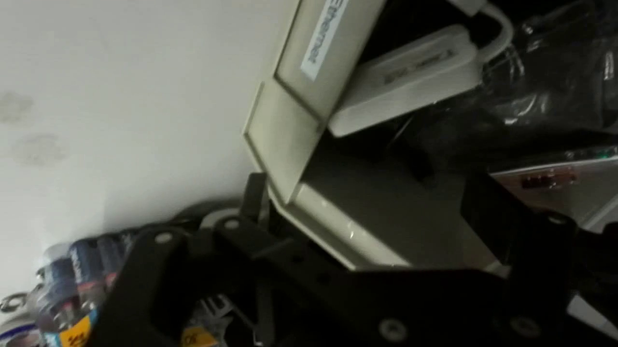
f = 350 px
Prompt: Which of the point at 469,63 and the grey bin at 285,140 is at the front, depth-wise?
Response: The point at 469,63

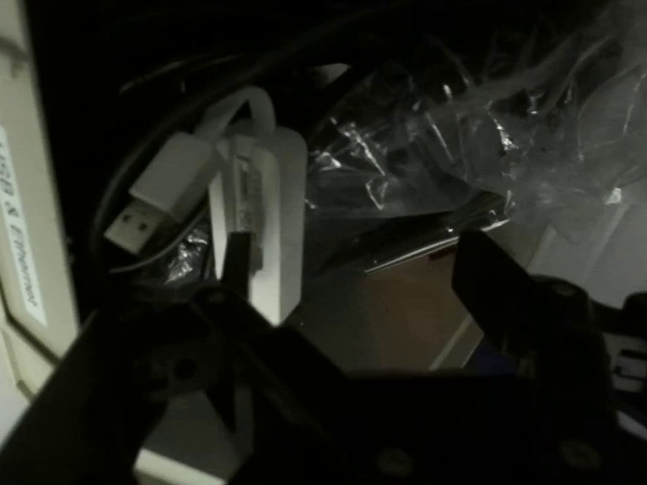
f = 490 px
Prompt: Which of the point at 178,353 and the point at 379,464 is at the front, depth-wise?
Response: The point at 379,464

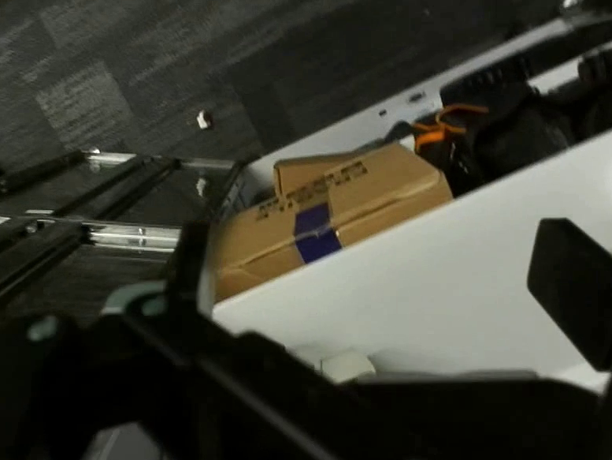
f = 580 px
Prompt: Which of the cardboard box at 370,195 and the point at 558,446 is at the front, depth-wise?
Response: The point at 558,446

